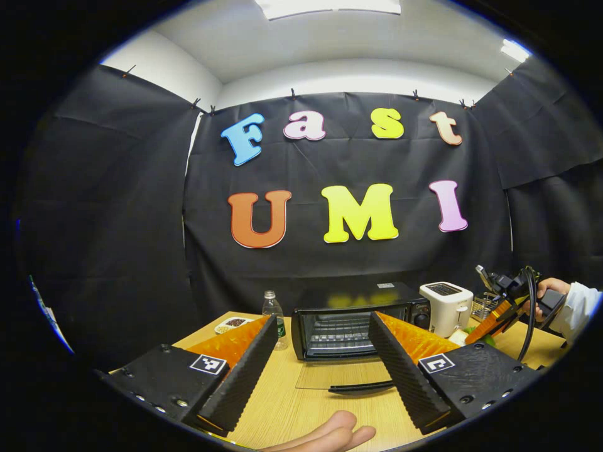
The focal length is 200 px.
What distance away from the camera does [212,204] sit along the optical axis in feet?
3.159

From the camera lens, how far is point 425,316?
0.357 metres

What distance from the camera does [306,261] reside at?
2.911ft

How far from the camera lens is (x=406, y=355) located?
0.229ft

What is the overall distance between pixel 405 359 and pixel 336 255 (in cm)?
81.9

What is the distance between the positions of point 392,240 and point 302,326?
2.002 ft

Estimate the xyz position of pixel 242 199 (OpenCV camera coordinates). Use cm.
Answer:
(-29.8, -15.1, 96.6)

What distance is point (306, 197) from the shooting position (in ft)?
3.080

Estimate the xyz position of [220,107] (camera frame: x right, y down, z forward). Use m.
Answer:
(-0.624, -0.971, 1.135)

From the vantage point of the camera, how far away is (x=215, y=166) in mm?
1001

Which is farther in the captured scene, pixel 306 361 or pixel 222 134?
pixel 222 134

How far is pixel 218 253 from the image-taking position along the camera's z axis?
0.929m

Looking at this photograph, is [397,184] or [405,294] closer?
[405,294]

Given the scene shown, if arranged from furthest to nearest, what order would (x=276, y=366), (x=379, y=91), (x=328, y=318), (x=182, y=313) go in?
(x=379, y=91), (x=182, y=313), (x=328, y=318), (x=276, y=366)

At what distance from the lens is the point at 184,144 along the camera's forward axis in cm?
89.2

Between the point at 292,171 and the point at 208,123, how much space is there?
0.718 metres

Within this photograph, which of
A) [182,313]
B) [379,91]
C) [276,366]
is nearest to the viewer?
[276,366]

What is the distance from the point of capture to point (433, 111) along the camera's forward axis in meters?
0.883

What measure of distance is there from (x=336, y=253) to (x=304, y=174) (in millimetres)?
458

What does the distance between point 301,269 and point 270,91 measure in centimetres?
134.1

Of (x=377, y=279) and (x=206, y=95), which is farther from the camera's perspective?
(x=206, y=95)

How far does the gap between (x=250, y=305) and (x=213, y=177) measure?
2.513ft

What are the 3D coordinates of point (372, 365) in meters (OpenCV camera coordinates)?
(0.168, 0.408, 0.374)
